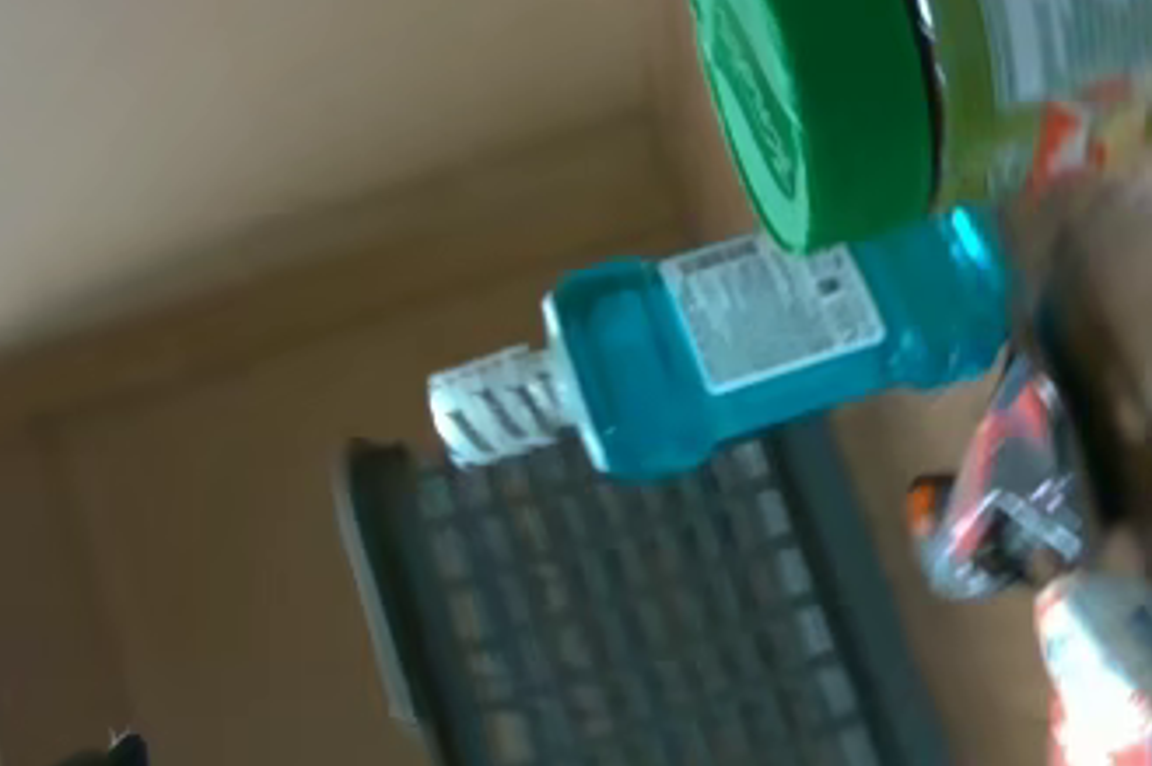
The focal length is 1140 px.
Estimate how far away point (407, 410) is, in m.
1.073
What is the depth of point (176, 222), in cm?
99.1
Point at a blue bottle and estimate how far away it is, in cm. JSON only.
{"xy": [740, 337], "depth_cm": 34.1}
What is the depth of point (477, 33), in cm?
86.4
